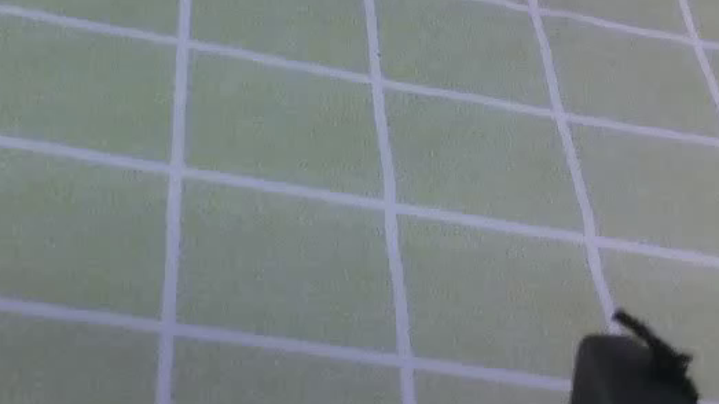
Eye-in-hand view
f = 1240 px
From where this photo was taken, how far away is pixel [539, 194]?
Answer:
28.8 centimeters
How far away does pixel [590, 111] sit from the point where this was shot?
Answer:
31.3 centimeters
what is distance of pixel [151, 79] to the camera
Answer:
27.4 centimeters
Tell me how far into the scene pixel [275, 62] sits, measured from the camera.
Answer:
28.9 centimeters
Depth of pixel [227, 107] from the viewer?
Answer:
27.5 centimeters
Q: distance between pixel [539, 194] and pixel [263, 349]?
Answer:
8.3 centimeters
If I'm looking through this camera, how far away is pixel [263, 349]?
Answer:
23.8 centimeters
